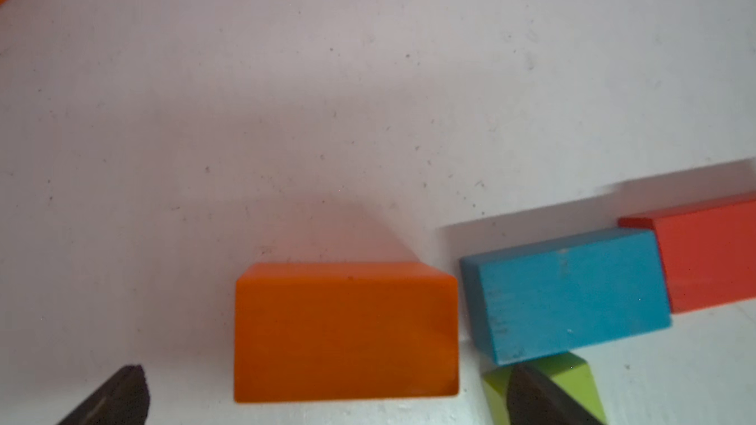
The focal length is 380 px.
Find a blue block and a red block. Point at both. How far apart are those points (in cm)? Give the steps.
Blue block: pixel (556, 296), depth ~ 11.8 cm
Red block: pixel (750, 245), depth ~ 12.2 cm
Offset in the image plane ~ 6.7 cm
Depth offset = 12.2 - 11.8 = 0.4 cm
Straight-line distance = sqrt(offset in the image plane**2 + depth offset**2) = sqrt(6.7**2 + 0.4**2) = 6.7 cm
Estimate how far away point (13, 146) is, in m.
0.127
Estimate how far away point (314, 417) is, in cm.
12.6
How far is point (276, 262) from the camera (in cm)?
12.9
